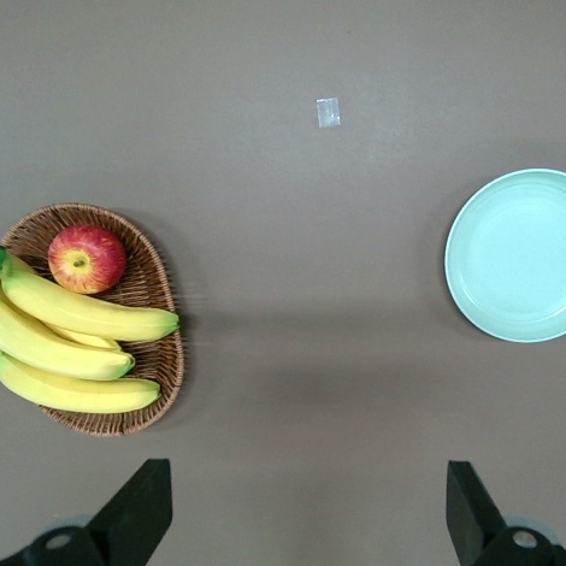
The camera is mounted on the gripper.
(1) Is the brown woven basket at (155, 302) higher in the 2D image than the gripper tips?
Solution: Yes.
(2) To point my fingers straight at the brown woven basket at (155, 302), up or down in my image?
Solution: In image space, the end effector points at the brown woven basket at (155, 302) after moving up.
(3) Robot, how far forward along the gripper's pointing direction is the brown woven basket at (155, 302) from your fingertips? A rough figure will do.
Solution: In the pointing direction, the distance still to close between the jaws and the brown woven basket at (155, 302) is 38 cm.
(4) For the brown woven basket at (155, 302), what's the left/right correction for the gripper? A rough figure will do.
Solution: I need to move sideways to line up with the brown woven basket at (155, 302), and the move is 20 cm left.
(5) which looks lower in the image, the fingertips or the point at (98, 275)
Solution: In the image, the fingertips appear lower than the point at (98, 275).
